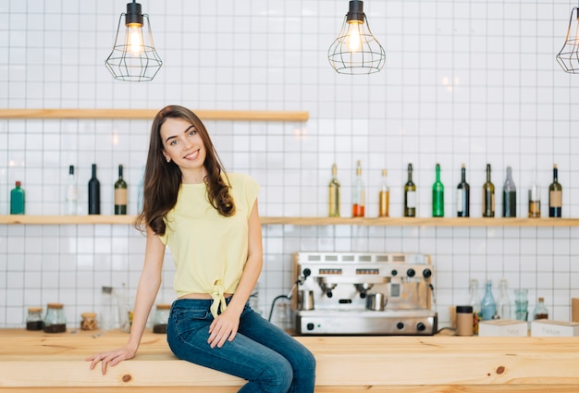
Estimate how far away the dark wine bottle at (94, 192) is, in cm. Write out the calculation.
Edge pixels: (94, 163), (94, 214)
True span ≈ 26.7 cm
Apparent span = 214 − 163 = 51 px
Focal length ≈ 740 px
Distance from the camera = focal length × true span ÷ apparent span = 740 × 26.7 ÷ 51 = 387.4 cm
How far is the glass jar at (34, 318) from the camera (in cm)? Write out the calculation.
Edge pixels: (34, 307), (34, 330)
True span ≈ 12.2 cm
Apparent span = 330 − 307 = 23 px
Distance from the camera = focal length × true span ÷ apparent span = 740 × 12.2 ÷ 23 = 392.5 cm
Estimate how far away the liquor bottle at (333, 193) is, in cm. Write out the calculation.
Edge pixels: (334, 163), (334, 217)
True span ≈ 28.5 cm
Apparent span = 217 − 163 = 54 px
Distance from the camera = focal length × true span ÷ apparent span = 740 × 28.5 ÷ 54 = 390.6 cm
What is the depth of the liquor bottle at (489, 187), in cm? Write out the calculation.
Edge pixels: (488, 163), (488, 217)
True span ≈ 29.0 cm
Apparent span = 217 − 163 = 54 px
Distance from the camera = focal length × true span ÷ apparent span = 740 × 29.0 ÷ 54 = 397.4 cm
